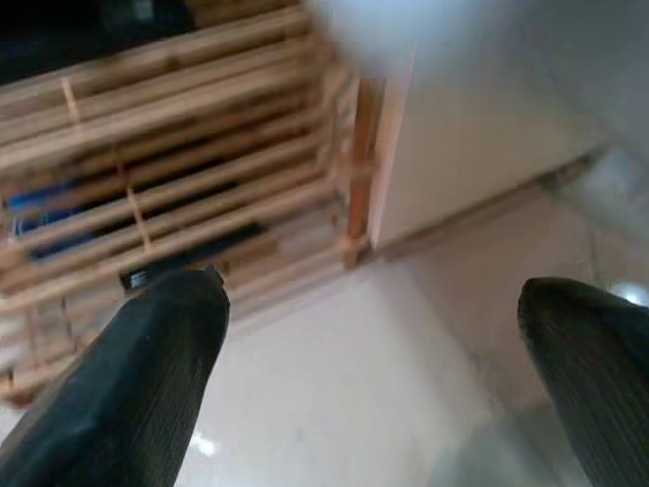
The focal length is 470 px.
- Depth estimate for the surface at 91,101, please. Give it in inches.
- 15.0 inches.
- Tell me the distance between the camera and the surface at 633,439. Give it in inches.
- 2.5 inches.
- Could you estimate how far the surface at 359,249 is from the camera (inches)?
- 31.1 inches.
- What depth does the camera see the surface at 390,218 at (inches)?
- 26.6 inches.
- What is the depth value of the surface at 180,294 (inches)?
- 3.2 inches.
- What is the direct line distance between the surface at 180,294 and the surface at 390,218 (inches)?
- 24.0 inches.
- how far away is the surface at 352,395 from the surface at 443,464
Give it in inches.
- 6.4 inches.
